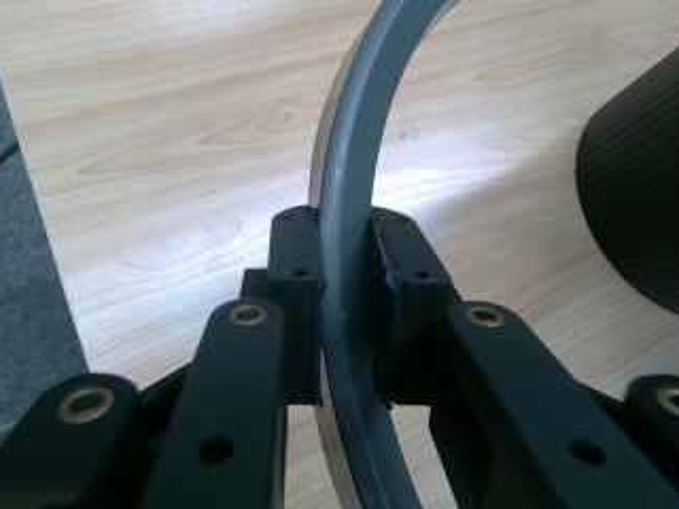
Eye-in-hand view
The distance between the lens and the bin @ (677, 181) is 0.289 m.
The photo places the spot at (232, 344) at a depth of 0.067 m.
The range from the camera to the spot at (523, 227) is 0.341 m.
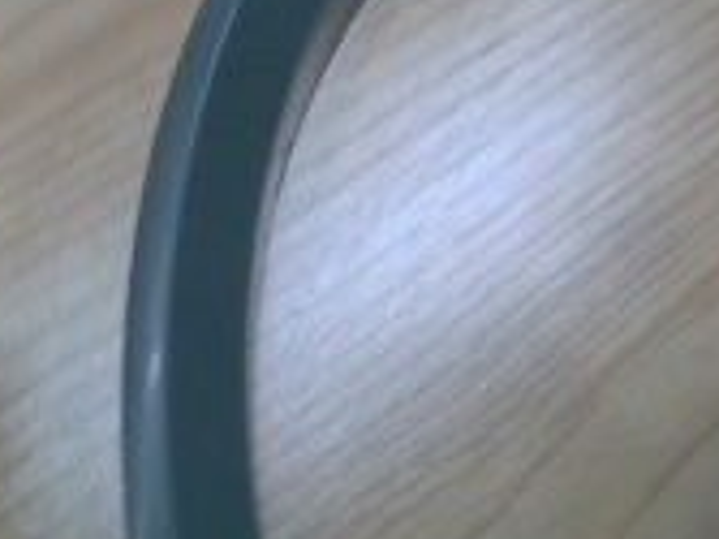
The distance between the lens and the pale wood grain @ (678, 166) is 0.128 m.
The photo places the spot at (79, 273) at a depth of 0.114 m.
The range from the camera to the spot at (92, 467) is 0.107 m.
